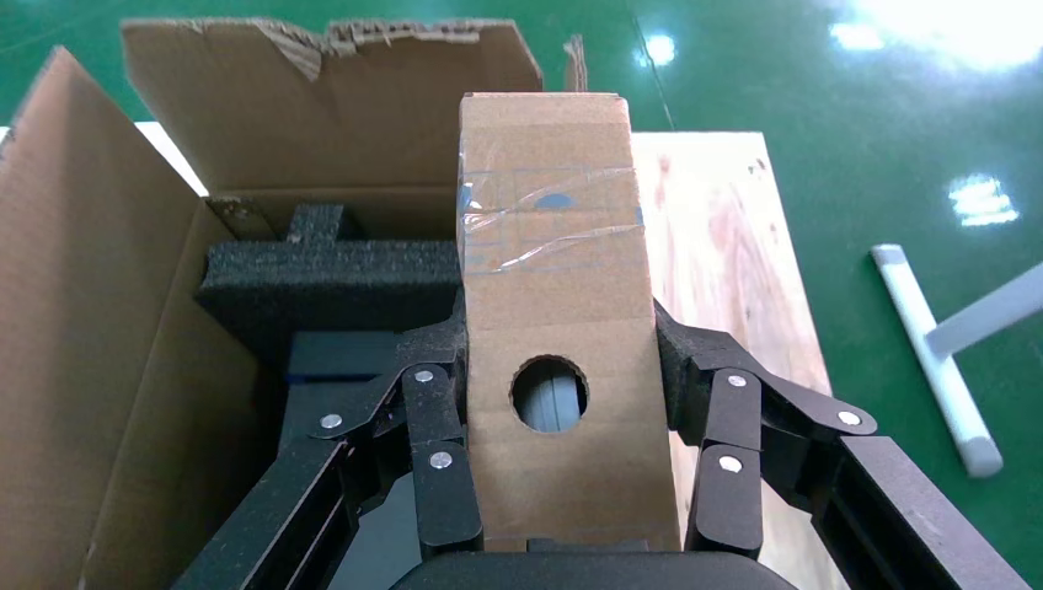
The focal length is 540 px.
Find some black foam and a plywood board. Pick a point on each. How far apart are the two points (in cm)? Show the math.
Black foam: pixel (316, 282), depth ≈ 41.2 cm
Plywood board: pixel (722, 261), depth ≈ 126.7 cm
Gap in the image plane ≈ 63.2 cm
Depth gap = 126.7 - 41.2 = 85.5 cm
Total distance = √(gap in the image plane² + depth gap²) = √(63.2² + 85.5²) = 106.3 cm
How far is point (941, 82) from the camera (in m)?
1.692
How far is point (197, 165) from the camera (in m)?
0.411
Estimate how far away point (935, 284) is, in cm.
139.0
